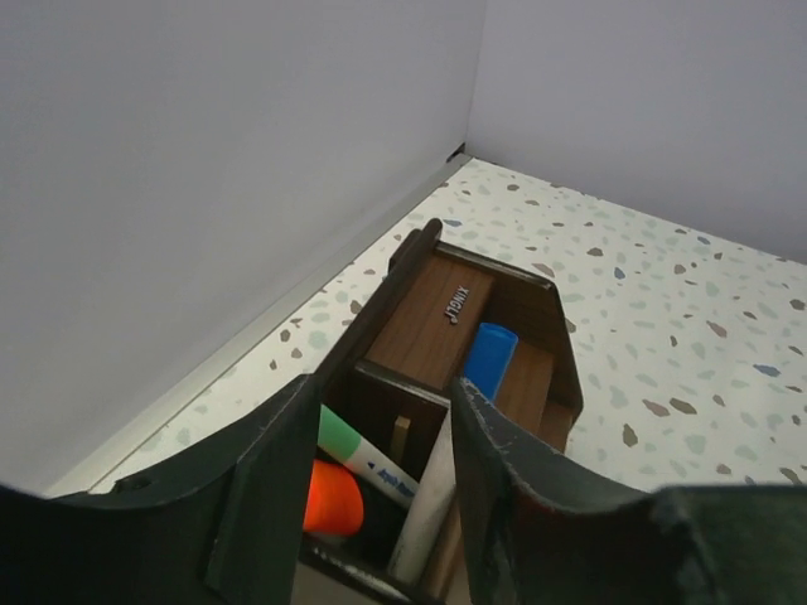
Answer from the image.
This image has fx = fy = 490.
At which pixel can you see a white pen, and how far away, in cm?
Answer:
<429, 506>, 18.2 centimetres
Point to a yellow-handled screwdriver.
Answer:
can't see any yellow-handled screwdriver
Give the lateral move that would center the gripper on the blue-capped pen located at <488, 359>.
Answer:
right: 3.7 centimetres
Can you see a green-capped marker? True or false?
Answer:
true
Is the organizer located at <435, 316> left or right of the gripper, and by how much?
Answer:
right: 2.1 centimetres
